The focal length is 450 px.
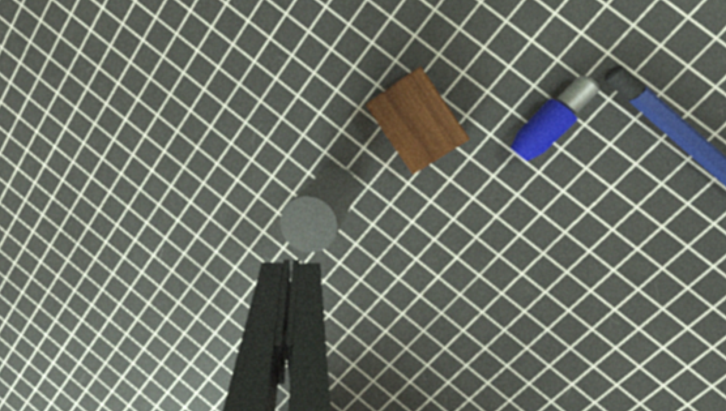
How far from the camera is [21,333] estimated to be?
10.04 inches

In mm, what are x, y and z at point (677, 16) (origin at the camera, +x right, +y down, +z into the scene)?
(117, -72, 176)

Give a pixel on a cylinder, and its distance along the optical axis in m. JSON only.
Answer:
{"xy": [319, 210], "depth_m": 0.153}

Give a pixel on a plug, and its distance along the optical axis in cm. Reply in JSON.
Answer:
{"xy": [554, 119], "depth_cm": 17.9}

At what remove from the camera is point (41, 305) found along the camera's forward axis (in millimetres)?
248

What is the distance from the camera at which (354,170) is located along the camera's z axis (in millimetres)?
206

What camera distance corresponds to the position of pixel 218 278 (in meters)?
0.229

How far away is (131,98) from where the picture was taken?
0.208 metres

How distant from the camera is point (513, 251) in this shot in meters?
0.208

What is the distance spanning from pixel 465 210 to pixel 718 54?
0.109 meters

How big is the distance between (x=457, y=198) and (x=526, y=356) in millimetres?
81

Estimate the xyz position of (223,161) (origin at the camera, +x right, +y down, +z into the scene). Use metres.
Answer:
(-0.069, -0.022, 0.212)

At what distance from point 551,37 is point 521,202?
0.069m

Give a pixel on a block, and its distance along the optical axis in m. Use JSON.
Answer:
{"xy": [417, 120], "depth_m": 0.183}

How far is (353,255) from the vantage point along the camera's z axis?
21.7 cm

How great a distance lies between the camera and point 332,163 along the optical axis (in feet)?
0.676
